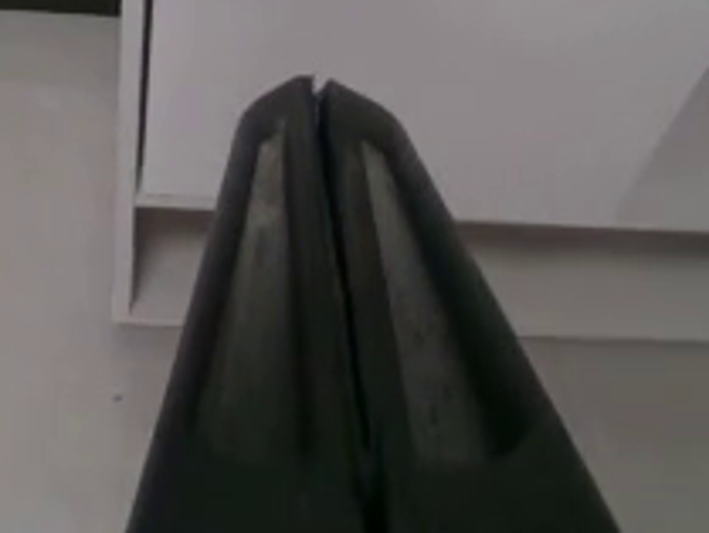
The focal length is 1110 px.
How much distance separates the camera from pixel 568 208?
0.623 meters

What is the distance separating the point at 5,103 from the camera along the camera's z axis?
30.31 inches

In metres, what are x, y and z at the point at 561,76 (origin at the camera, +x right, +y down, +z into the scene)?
(0.097, -0.092, 0.535)

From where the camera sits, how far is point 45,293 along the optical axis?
2.333 feet

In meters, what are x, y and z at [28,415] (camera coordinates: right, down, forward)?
(-0.203, 0.092, 0.670)

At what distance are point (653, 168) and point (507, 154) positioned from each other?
13.7cm

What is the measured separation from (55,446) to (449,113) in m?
0.317

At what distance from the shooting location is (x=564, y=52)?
52.2cm

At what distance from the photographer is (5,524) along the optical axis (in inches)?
25.01

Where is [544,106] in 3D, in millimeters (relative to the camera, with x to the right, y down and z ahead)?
(91, -79, 553)

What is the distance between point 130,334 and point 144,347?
13 mm

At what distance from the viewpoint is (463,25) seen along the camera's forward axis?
50.0 centimetres

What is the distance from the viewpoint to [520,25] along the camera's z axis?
50.3 cm

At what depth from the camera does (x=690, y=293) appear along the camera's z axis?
2.653 ft

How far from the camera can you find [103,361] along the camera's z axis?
0.698 meters
